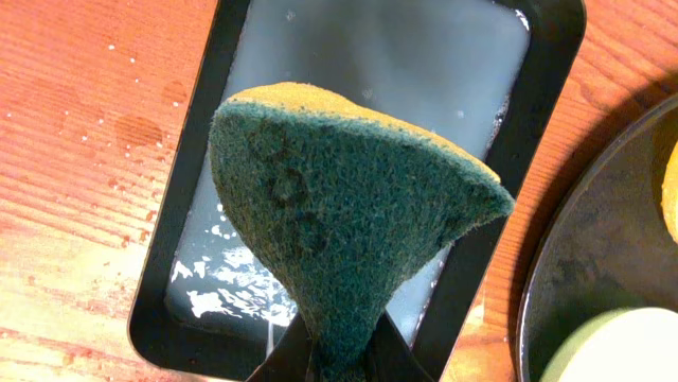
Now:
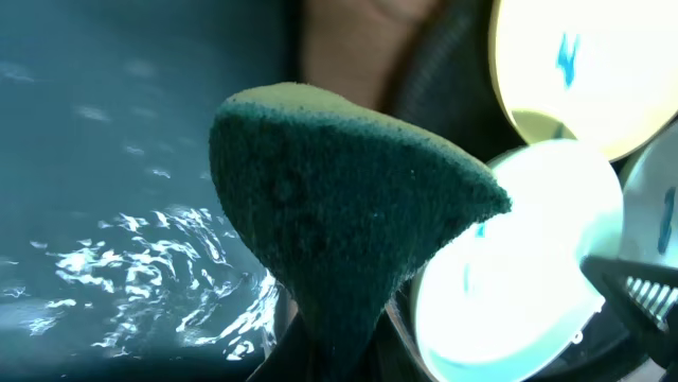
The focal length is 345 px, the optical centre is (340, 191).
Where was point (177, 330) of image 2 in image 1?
hidden
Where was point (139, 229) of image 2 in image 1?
hidden
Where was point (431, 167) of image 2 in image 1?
on the gripper
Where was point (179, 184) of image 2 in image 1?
hidden
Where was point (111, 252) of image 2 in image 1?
hidden
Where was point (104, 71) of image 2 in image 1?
[370, 95]
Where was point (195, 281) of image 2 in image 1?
hidden
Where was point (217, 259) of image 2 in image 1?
hidden
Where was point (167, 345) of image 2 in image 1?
hidden
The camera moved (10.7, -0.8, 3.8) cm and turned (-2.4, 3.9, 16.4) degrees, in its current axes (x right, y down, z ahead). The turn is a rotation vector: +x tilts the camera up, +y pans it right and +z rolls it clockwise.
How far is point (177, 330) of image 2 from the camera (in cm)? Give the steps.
Same point in image 1: hidden, so can't triangulate
Estimated depth ~ 20.9 cm
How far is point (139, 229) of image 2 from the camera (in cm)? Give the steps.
Same point in image 1: hidden, so can't triangulate
Estimated depth ~ 19.3 cm
